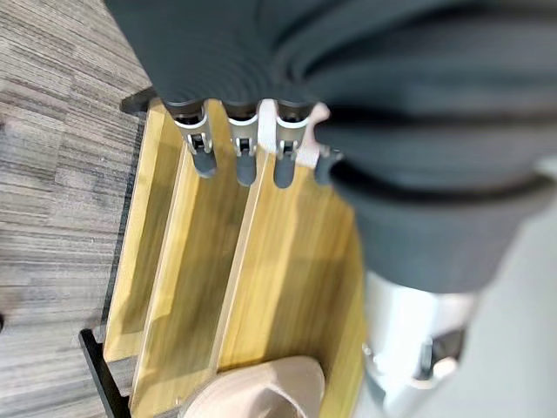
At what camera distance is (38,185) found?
0.49 meters

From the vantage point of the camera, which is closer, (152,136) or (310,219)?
(310,219)

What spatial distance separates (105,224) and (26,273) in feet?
0.53

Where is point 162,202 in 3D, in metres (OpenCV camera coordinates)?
(-0.254, -0.049, 0.562)

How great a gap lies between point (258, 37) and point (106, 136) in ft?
2.05

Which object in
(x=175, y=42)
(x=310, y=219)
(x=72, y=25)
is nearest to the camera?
(x=175, y=42)

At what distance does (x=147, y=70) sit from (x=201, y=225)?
0.38 meters

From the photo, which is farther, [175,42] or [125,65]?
[125,65]

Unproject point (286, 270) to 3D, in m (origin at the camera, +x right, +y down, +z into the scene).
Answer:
(0.004, 0.063, 0.380)

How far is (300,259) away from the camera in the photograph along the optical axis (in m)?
0.40

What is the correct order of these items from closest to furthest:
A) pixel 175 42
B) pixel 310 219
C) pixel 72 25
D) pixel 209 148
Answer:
pixel 175 42 < pixel 209 148 < pixel 310 219 < pixel 72 25

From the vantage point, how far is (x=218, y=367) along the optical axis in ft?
1.00

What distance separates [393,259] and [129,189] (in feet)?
2.17

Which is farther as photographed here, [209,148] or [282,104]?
[209,148]

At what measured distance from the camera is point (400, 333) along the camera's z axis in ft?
0.24

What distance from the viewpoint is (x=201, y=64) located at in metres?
0.07

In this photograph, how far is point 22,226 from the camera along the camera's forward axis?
0.49m

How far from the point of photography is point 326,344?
1.501ft

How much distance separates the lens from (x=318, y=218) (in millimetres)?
404

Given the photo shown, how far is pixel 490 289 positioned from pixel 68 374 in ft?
2.71

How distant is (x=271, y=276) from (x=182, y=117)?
0.27m

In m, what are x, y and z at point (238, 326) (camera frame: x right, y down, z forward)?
(-0.055, 0.122, 0.326)

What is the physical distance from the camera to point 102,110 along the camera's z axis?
0.53m
